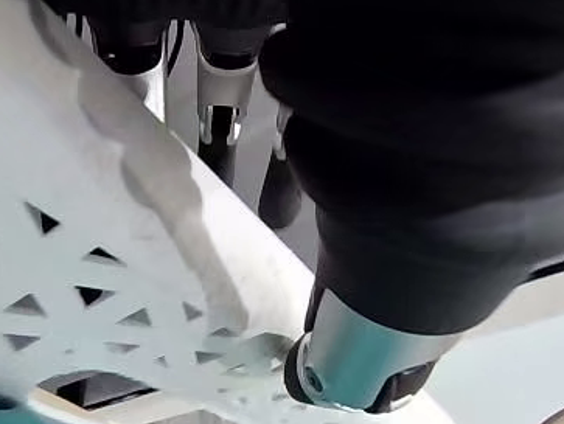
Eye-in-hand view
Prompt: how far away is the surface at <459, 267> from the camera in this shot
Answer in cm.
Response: I'd estimate 7.2 centimetres.

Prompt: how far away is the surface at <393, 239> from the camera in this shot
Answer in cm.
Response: I'd estimate 7.0 centimetres.

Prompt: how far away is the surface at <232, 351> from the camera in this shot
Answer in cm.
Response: I'd estimate 11.0 centimetres.

